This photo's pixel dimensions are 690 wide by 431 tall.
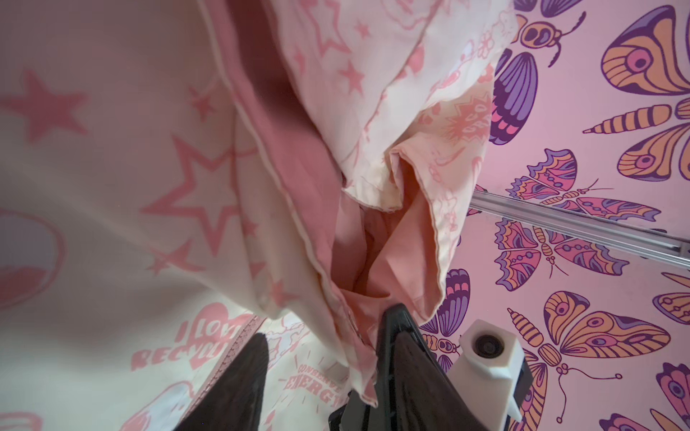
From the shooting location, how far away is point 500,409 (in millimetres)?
155

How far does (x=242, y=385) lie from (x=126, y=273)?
49mm

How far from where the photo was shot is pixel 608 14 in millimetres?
241

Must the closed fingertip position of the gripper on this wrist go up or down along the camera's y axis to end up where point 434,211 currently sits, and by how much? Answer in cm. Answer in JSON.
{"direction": "up", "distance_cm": 5.0}

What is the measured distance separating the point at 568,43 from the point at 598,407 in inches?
21.80

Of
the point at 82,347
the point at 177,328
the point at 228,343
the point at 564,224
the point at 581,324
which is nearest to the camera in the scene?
the point at 82,347

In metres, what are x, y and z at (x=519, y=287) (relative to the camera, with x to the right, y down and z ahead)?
(0.407, 0.156, 0.531)

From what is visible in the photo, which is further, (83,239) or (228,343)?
(228,343)

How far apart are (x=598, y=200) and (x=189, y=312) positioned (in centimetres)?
66.6

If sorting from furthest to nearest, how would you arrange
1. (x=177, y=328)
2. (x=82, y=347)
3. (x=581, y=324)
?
(x=581, y=324) > (x=177, y=328) > (x=82, y=347)

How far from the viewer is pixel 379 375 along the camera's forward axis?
123 millimetres

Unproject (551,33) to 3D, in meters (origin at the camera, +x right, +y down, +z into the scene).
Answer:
(0.248, -0.190, 0.275)

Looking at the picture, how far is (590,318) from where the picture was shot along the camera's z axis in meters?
0.466

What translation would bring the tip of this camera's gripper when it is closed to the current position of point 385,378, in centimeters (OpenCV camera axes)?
(2.5, 2.7, 2.5)

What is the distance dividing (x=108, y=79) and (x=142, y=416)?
0.119 meters

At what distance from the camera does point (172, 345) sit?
0.319 feet

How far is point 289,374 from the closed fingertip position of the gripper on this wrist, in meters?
0.106

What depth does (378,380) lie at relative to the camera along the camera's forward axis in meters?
0.122

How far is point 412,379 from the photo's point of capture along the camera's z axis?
8.5 centimetres

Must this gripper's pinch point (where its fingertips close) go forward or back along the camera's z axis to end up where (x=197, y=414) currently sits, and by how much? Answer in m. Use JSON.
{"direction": "back", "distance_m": 0.037}

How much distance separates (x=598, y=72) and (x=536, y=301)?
415 millimetres

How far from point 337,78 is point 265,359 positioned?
3.78 inches

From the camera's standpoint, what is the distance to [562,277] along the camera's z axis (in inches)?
19.97

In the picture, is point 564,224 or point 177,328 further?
point 564,224

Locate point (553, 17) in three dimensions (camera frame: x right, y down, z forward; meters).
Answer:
(0.239, -0.198, 0.262)

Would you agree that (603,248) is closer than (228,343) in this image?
No

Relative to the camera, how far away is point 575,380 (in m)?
0.442
